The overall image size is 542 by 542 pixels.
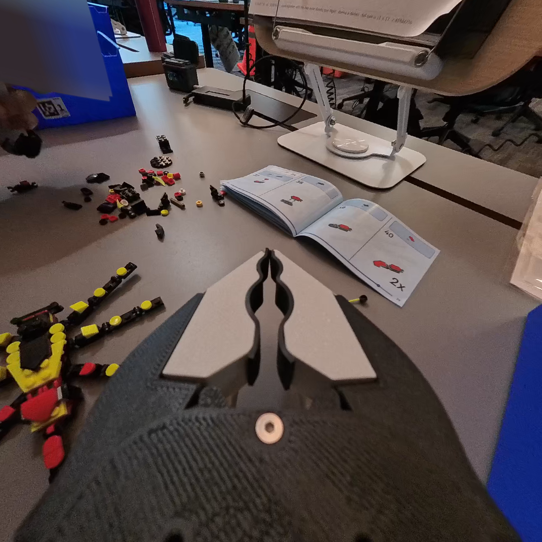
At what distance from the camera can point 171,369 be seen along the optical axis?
6.6 centimetres

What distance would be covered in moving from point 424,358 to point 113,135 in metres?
0.57

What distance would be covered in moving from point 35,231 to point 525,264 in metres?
0.53

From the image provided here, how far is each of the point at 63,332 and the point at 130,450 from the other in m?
0.17

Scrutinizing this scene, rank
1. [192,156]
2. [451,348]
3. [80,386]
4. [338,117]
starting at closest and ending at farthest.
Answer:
[80,386] → [451,348] → [192,156] → [338,117]

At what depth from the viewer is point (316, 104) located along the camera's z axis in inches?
22.19

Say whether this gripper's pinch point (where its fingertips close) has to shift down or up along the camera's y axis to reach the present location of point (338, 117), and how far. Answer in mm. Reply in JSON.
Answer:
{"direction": "up", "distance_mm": 332}

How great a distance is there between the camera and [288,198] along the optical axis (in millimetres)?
276

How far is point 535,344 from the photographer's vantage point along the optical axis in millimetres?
166

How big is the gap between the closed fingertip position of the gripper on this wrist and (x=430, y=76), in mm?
240

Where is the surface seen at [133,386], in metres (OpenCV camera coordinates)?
(-0.037, 0.031, 0.062)

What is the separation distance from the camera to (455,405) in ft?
0.52

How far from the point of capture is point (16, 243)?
239mm

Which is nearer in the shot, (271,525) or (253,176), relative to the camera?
(271,525)

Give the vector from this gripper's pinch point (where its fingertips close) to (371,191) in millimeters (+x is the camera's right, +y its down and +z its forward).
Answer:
(143, -99, 172)

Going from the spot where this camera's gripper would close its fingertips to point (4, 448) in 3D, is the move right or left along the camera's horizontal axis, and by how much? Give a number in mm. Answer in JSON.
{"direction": "left", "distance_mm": 159}

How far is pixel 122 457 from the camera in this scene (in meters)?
0.04

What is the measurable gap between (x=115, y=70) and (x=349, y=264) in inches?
21.03

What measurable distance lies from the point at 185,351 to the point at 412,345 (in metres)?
0.18

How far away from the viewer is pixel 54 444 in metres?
0.13

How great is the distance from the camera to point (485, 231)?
0.912ft

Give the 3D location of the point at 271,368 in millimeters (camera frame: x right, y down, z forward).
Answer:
(0, 72, 169)

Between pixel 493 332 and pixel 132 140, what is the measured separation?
562 millimetres

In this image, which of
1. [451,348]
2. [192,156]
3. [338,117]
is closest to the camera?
[451,348]

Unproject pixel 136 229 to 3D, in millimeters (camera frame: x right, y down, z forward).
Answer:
(-153, -47, 259)

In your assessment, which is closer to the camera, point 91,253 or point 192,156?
point 91,253

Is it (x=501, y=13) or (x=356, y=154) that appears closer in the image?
(x=501, y=13)
